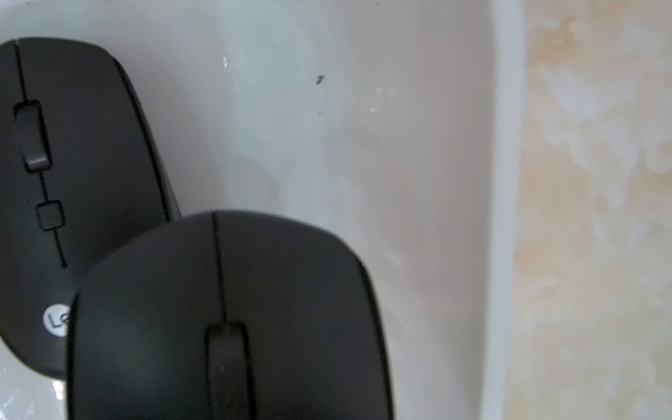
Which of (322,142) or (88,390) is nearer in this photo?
(88,390)

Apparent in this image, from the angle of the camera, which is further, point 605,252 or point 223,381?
point 605,252

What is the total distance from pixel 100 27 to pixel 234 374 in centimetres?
10.0

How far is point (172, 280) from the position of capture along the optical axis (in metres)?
0.065

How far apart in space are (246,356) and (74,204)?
0.214 feet

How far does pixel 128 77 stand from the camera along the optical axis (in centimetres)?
11.7

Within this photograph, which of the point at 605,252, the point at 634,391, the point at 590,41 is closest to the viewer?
the point at 590,41

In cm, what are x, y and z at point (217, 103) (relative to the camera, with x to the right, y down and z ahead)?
(-3.6, -3.0, 12.6)

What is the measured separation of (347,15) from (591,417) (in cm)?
19.8

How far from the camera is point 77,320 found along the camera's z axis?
0.202 feet

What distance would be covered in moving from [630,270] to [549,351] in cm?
4.3

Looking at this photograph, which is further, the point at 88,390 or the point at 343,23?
the point at 343,23

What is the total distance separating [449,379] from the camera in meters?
0.114

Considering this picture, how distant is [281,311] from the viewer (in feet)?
0.226

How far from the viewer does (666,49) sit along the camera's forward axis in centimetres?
17.7

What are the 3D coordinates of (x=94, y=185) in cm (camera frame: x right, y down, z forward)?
(-6.2, -0.6, 10.0)

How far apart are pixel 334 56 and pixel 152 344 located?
0.315ft

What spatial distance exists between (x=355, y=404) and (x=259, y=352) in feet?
0.059

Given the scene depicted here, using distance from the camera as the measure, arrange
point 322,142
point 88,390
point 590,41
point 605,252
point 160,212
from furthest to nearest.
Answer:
1. point 605,252
2. point 590,41
3. point 322,142
4. point 160,212
5. point 88,390

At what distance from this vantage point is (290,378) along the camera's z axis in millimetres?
68

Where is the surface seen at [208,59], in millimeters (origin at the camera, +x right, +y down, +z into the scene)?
(-38, -41, 123)

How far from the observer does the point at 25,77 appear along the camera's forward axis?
0.308 ft

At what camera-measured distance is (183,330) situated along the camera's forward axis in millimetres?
64
